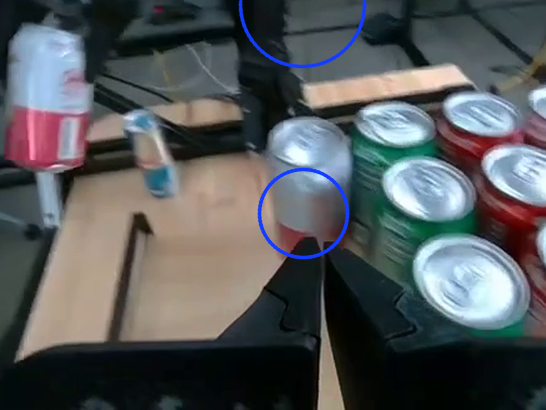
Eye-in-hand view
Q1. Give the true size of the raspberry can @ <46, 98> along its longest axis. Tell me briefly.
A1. The real-world length of the raspberry can @ <46, 98> comes to approximately 4.9 inches.

